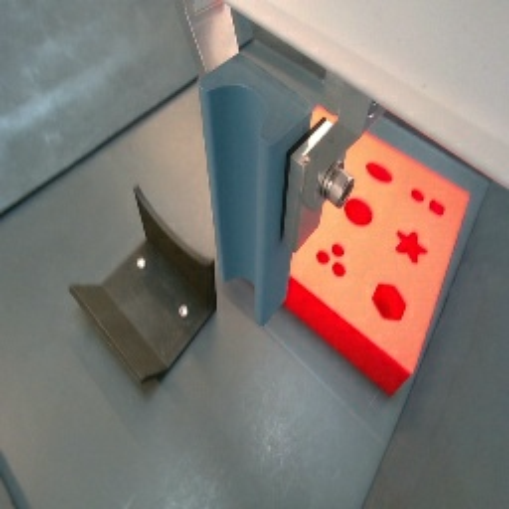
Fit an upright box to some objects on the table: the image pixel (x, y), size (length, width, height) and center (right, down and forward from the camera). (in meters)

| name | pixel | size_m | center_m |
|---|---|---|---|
| red shape block | [368, 281] | [0.232, 0.148, 0.050] | [0.153, -0.007, 0.391] |
| black curved bracket | [158, 301] | [0.117, 0.106, 0.060] | [-0.120, 0.032, 0.336] |

